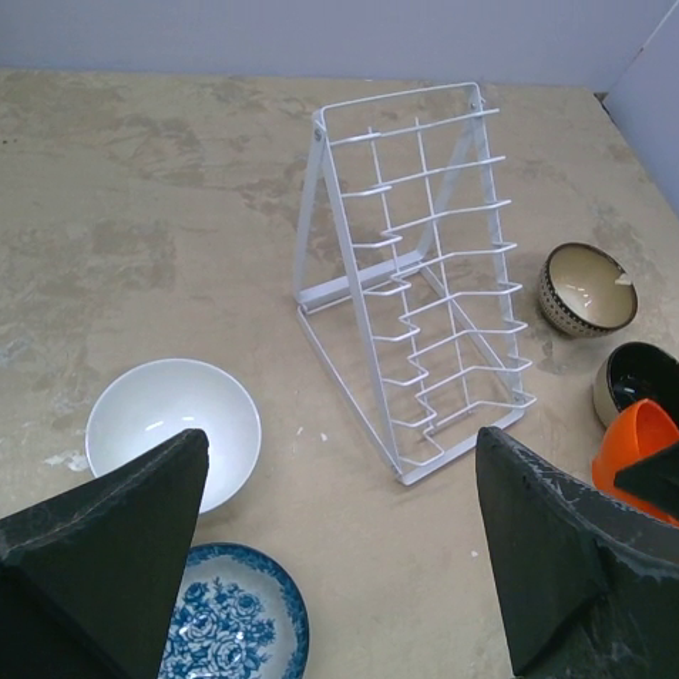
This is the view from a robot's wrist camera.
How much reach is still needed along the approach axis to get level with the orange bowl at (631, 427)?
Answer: 15.9 cm
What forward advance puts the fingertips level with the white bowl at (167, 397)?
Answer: 17.2 cm
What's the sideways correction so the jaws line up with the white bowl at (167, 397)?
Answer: left: 14.5 cm
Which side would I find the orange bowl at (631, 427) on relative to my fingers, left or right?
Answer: right
